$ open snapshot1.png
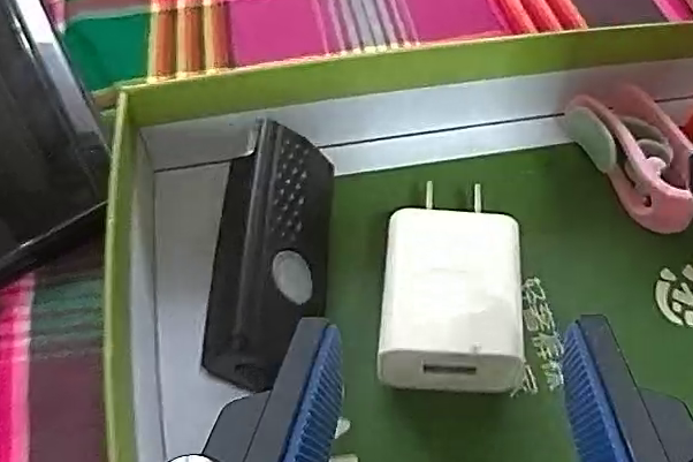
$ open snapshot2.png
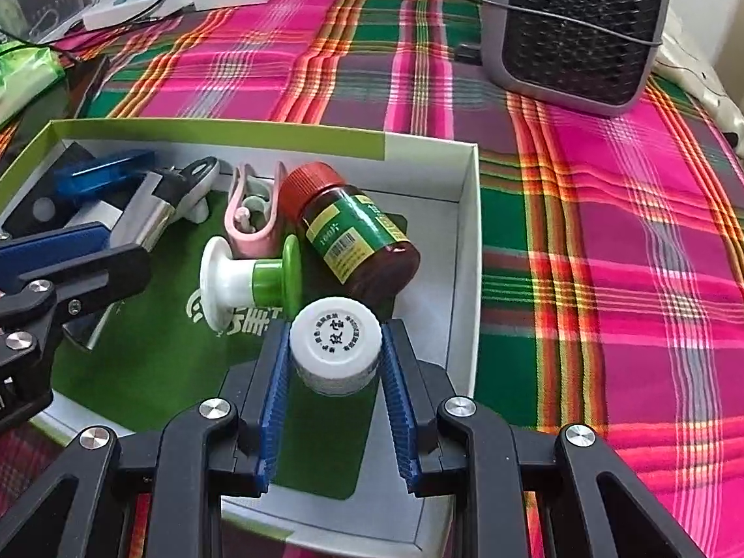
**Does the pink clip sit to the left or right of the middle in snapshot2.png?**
left

